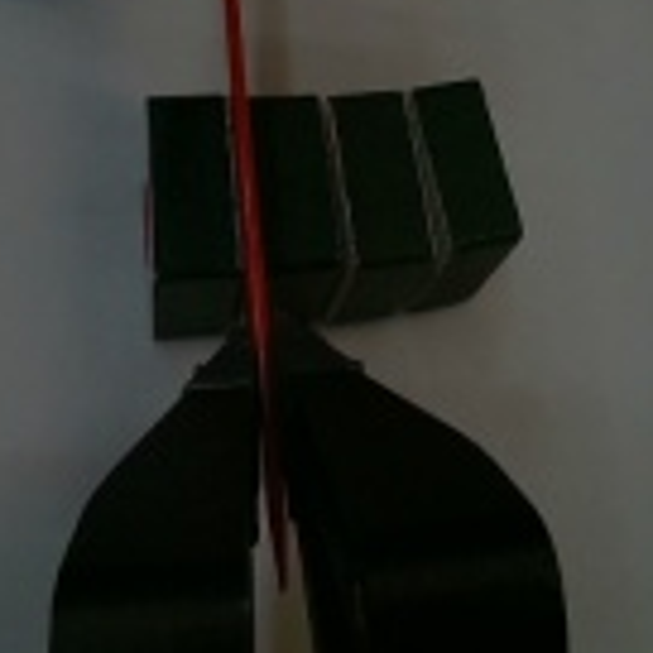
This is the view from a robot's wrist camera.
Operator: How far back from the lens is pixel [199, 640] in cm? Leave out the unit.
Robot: 7.2
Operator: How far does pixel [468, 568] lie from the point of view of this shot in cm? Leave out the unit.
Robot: 7.6
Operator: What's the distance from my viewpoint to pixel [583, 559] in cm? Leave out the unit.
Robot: 19.9
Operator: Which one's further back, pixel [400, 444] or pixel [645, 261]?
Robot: pixel [645, 261]
